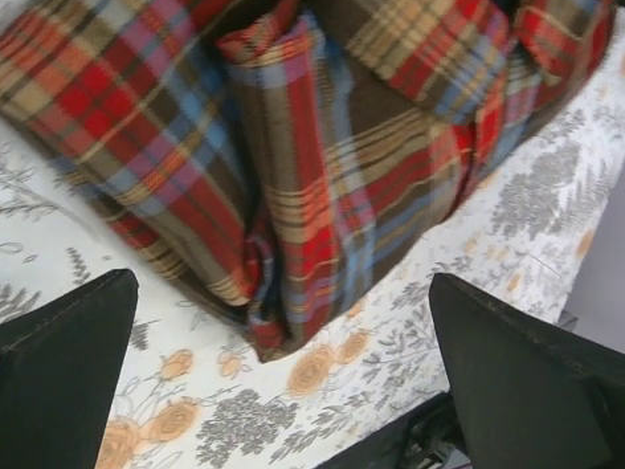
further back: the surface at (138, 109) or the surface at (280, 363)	surface at (280, 363)
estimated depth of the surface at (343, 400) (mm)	410
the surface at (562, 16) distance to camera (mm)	237
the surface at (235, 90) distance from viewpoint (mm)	169
